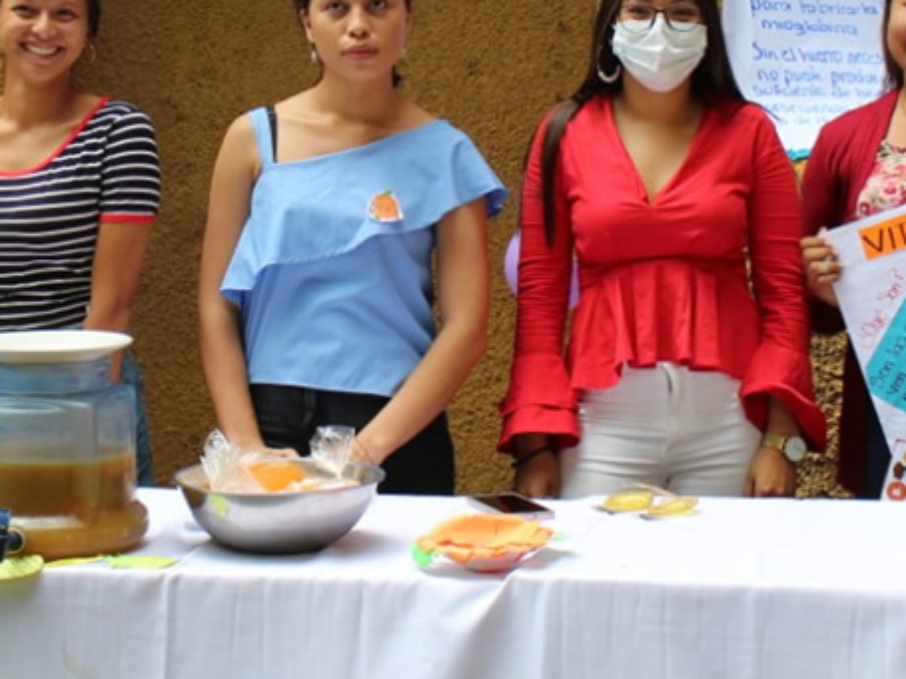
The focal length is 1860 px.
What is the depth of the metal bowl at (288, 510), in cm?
276.0
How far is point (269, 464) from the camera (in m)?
2.889
